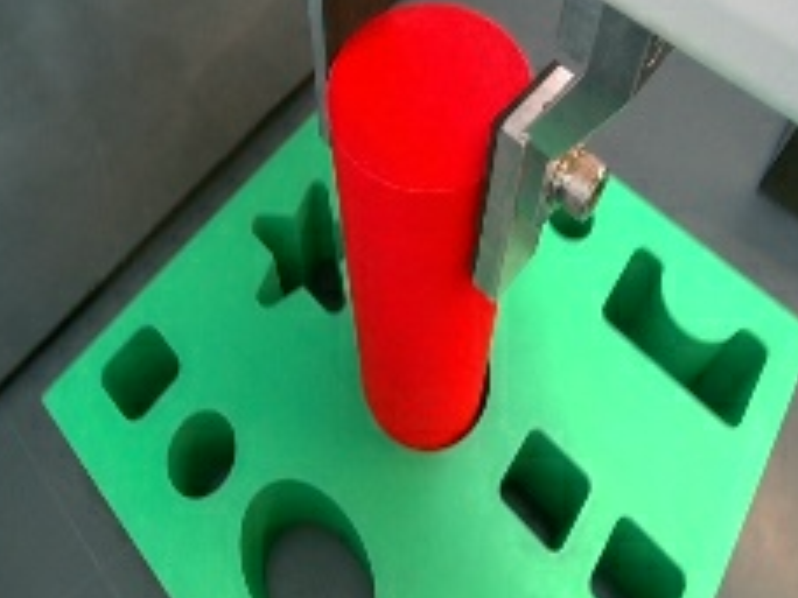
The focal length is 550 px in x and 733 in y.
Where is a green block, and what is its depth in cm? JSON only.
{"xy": [565, 561], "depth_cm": 19.5}
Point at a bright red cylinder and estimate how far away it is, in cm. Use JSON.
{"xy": [414, 99], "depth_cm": 13.3}
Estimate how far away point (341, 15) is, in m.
0.143
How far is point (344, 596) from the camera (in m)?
0.236
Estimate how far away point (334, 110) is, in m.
0.133
